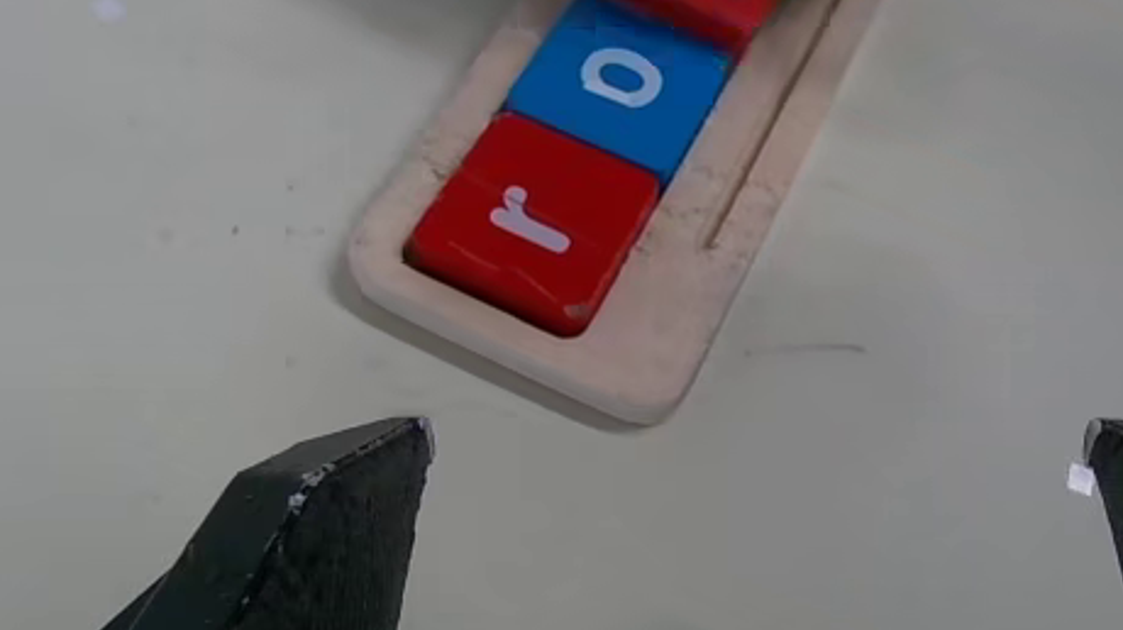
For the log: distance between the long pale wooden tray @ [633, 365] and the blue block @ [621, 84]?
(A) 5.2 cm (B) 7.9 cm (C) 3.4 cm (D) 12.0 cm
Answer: (A) 5.2 cm
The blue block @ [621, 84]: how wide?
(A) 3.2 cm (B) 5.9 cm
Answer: (A) 3.2 cm
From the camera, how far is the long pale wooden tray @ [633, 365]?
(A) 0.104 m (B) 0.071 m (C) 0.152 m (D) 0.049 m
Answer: (C) 0.152 m
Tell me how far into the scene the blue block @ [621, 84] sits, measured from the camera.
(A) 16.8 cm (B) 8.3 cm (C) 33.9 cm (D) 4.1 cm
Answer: (A) 16.8 cm
